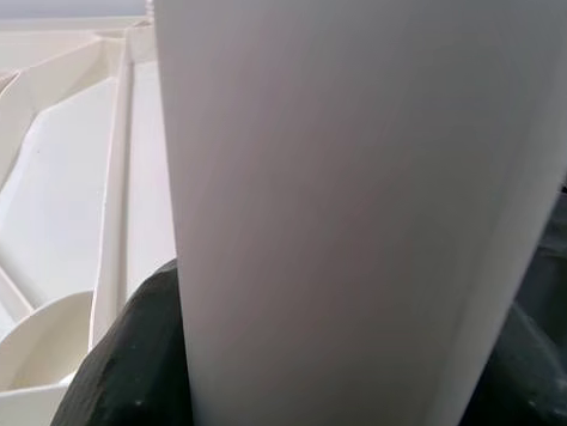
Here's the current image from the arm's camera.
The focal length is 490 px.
The distance from the camera to the point at 413,53 comes out to 5 cm.
The point at 194,405 sits 6 cm from the camera.
The range from the camera to the point at 561,85 is 5 cm.
From where the picture was taken, the point at 354,156 is about 5 cm away.
The scene depth at the point at 494,370 is 6 cm.
